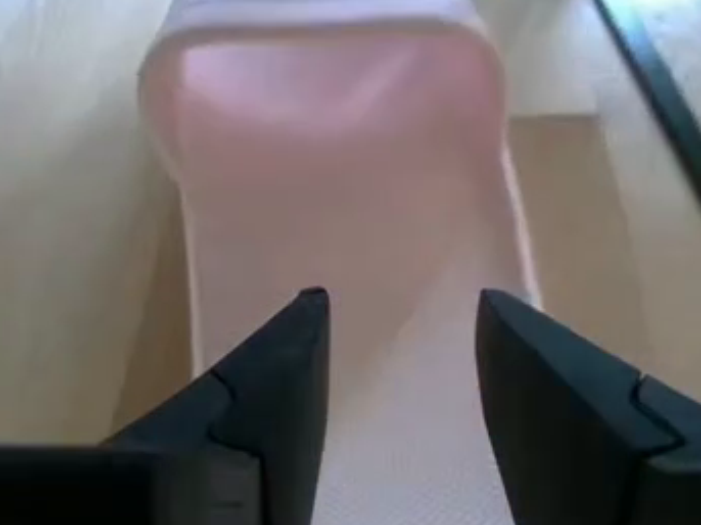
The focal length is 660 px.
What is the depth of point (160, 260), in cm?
20.4
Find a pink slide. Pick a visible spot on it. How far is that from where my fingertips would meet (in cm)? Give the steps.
Where the fingertips would meet: at (408, 320), depth ≈ 11.0 cm
Pink slide: at (366, 197), depth ≈ 20.4 cm
Ahead = object depth − fingertip depth = 20.4 − 11.0 = 9.4 cm
Right of the fingertips ≈ -0.4 cm
Down from the fingertips ≈ -2.1 cm
Straight-line distance = √(ahead² + right² + down²) = √(9.4² + (-0.4)² + (-2.1)²) = 9.6 cm
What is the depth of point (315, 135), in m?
0.21
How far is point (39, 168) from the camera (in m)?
0.23
